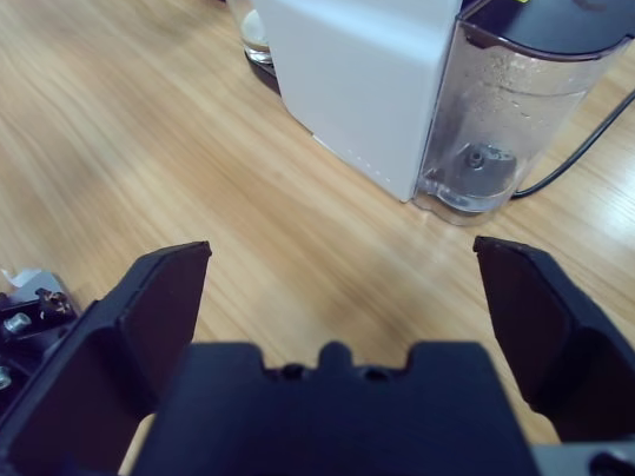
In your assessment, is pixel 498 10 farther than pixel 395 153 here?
No

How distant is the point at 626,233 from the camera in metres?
0.287

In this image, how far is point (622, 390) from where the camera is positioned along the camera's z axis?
0.202 ft

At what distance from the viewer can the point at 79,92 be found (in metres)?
0.443

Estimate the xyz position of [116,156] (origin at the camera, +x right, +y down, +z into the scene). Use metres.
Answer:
(-0.214, -0.087, 0.389)

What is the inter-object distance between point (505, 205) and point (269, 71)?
0.277m

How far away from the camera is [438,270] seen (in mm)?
292

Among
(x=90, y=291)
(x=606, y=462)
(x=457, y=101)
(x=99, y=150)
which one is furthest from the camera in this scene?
(x=99, y=150)

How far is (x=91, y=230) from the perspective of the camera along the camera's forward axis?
34.8 cm

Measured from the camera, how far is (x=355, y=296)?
0.949 ft

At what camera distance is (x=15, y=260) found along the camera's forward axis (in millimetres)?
342

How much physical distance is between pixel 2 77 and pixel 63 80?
3.91 inches

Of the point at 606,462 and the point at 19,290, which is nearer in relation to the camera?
the point at 606,462

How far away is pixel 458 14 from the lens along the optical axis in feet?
0.576

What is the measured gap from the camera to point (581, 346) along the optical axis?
0.235 ft

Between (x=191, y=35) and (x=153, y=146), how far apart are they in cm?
18.0

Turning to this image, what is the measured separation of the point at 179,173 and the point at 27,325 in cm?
18.3

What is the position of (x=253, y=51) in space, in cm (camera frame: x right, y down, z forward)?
(-6.8, -20.0, 39.3)

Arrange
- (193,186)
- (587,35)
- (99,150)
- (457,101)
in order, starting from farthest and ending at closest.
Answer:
(99,150) → (193,186) → (457,101) → (587,35)

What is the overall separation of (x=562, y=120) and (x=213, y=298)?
27.9 centimetres

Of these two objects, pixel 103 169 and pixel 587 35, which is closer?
pixel 587 35

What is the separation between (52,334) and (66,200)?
15.1 centimetres

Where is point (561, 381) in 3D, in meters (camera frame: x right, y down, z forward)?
(0.057, 0.033, 0.077)
